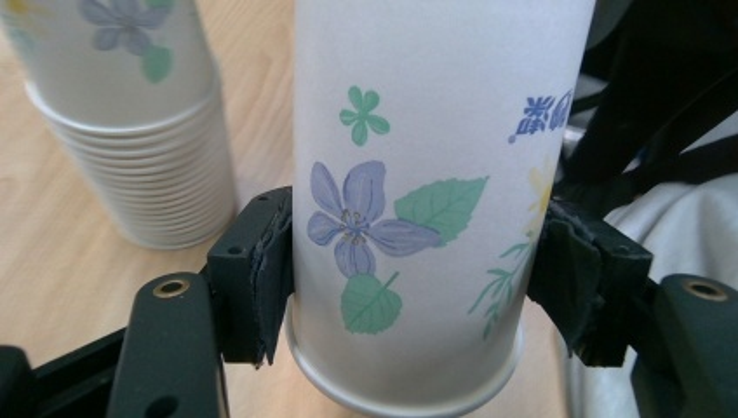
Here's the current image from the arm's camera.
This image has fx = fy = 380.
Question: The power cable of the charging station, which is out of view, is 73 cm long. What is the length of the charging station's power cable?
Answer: The charging station's power cable is 73 cm long.

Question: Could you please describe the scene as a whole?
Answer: A black two-jawed gripper is holding an upside-down white paper cup decorated with purple flowers and green leaves. To the left, a stack of similar cups stands on a light wood-toned surface. Dark material and a pale, fabric-like item are visible on the right.

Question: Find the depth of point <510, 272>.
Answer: about 7.6 centimetres

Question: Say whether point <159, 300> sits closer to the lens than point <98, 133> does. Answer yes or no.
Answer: yes

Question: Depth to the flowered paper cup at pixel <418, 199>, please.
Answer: about 6.6 centimetres

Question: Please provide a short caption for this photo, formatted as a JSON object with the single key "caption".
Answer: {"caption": "A gripper holding an upside-down paper cup with a floral print beside a stack of similar cups"}

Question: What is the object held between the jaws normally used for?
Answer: It is normally used for holding a beverage for drinking.

